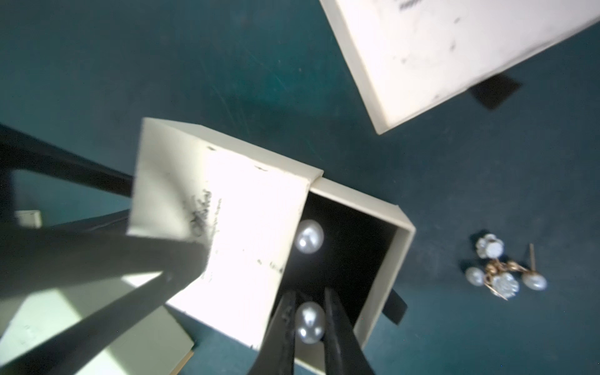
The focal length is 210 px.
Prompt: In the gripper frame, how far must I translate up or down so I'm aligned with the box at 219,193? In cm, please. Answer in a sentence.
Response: To line the gripper up with the box at 219,193 in its own frame, it must move 4.5 centimetres up.

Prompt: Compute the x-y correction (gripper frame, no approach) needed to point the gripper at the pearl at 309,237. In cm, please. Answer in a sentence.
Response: It's 0.3 centimetres to the right and 2.8 centimetres up in the gripper's frame.

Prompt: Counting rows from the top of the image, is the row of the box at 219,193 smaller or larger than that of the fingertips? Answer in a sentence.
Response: The row number is smaller for the box at 219,193.

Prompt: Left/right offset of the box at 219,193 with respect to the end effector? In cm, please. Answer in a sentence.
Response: Taken left-right from the claw, the box at 219,193 is located 3.5 centimetres to the left.

